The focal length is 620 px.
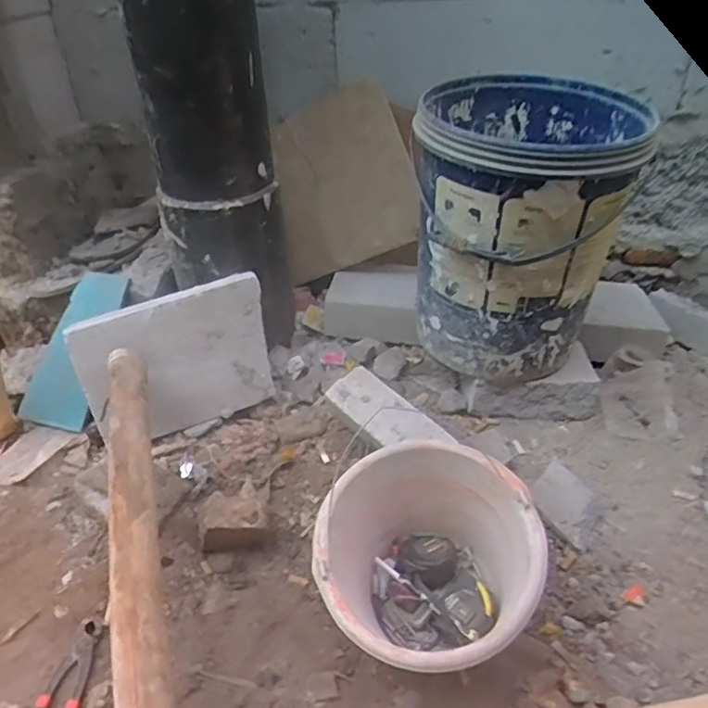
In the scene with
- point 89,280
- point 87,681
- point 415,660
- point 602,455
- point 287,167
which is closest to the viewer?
point 415,660

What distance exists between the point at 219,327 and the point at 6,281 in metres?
0.435

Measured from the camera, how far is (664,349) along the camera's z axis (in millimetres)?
1126

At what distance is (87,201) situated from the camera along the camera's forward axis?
3.907ft

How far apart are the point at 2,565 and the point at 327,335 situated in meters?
0.604

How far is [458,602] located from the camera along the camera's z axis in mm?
727

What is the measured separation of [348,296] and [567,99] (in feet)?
1.527

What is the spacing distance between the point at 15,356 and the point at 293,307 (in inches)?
19.14

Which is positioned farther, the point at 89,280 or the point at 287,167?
the point at 287,167

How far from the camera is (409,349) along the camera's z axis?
109.6 cm

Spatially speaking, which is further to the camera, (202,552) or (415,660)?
(202,552)

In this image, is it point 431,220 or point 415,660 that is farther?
point 431,220

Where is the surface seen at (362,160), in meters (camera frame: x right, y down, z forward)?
(0.016, -0.348, 1.114)

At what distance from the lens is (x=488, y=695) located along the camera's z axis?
696 mm

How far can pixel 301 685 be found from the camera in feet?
2.302

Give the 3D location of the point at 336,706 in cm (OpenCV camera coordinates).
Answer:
(-1.9, 39.0, 68.5)

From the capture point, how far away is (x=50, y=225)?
3.599 ft

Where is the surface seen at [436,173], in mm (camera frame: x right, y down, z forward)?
(105, -230, 790)

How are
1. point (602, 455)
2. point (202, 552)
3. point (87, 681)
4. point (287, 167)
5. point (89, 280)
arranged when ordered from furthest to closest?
point (287, 167), point (89, 280), point (602, 455), point (202, 552), point (87, 681)

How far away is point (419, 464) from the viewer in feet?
2.478

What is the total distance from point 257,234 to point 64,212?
41.1cm

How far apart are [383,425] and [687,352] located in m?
0.631

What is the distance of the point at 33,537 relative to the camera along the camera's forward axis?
2.733ft
